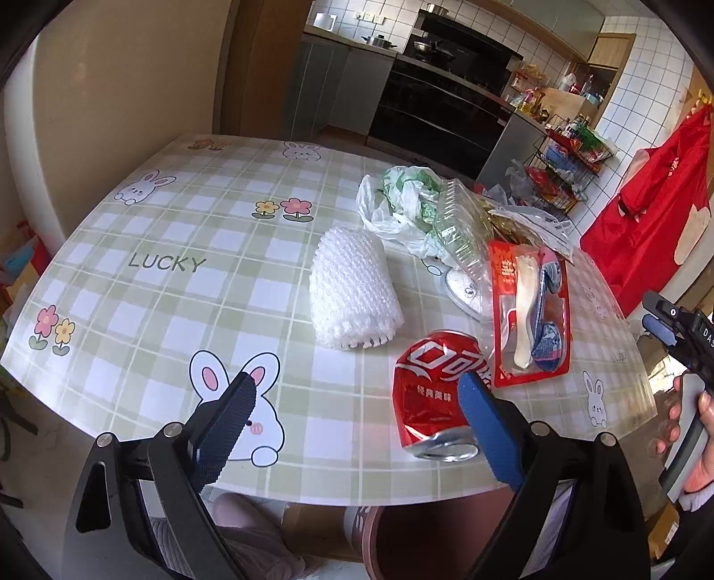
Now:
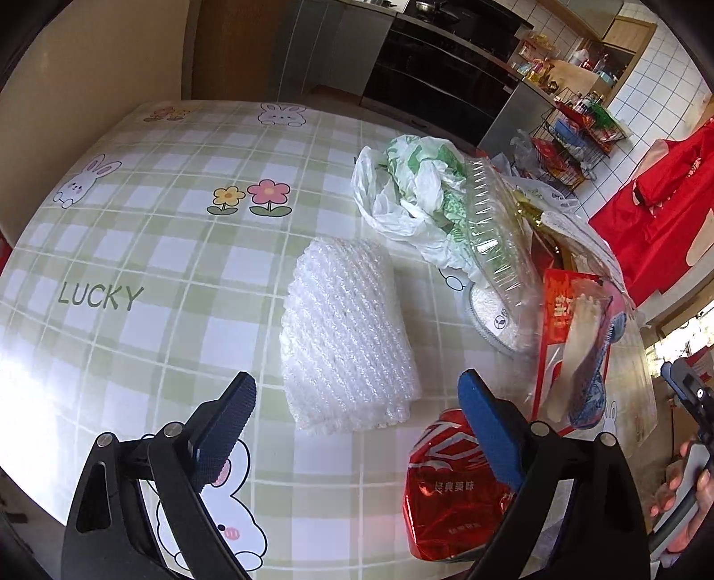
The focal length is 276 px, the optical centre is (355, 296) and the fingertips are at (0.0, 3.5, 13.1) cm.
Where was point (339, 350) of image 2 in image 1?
[347, 294]
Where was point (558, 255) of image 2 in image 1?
[513, 242]
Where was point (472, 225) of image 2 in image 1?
[440, 222]
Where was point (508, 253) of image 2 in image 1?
[466, 237]
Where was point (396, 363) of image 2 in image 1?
[384, 299]
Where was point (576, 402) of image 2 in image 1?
[532, 340]
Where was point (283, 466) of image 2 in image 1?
[304, 373]
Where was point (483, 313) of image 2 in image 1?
[455, 288]
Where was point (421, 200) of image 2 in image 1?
[405, 210]
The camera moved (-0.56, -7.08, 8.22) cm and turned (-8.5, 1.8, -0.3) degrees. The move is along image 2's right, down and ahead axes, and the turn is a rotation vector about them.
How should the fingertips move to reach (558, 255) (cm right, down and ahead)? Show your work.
In image 1: (513, 242)
Lens distortion: noticeable, but triangulation still works here
With the camera's turn undone = (513, 242) rotated by (8.5, -1.8, 0.3) degrees = (508, 200)
Shift in y = 200 - 255 = -55 px
Pixels from centre = 200 - 296 = -96 px
Depth = (focal length × move down - pixels from centre × move ahead) / shift = (276 × (-7.08) - (-96) × 8.22) / (-55) = (-1954.08 - (-789.12)) / (-55) = -1164.96 / (-55) = 21.2 cm
Right of the camera ≈ 19.7 cm
Down from the camera ≈ -4.0 cm
Offset = (right, down, depth) - fingertips = (19.7, -4.0, 21.2) - (0.0, 3.5, 13.1) = (19.7, -7.5, 8.1) cm
If I closed now, would that point be between the fingertips? no
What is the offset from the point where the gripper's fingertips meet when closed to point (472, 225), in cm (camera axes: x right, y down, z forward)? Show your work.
In image 1: (440, 222)
Lens distortion: small
With the camera's turn undone = (440, 222) rotated by (8.5, -1.8, 0.3) degrees = (435, 177)
Shift in y = 177 - 225 = -48 px
Pixels from centre = 177 - 296 = -119 px
Depth = (focal length × move down - pixels from centre × move ahead) / shift = (276 × (-7.08) - (-119) × 8.22) / (-48) = (-1954.08 - (-978.18)) / (-48) = -975.9 / (-48) = 20.3 cm
Right of the camera ≈ 9.5 cm
Down from the camera ≈ -5.7 cm
Offset = (right, down, depth) - fingertips = (9.5, -5.7, 20.3) - (0.0, 3.5, 13.1) = (9.5, -9.2, 7.2) cm
If I closed now, would that point be between the fingertips? no
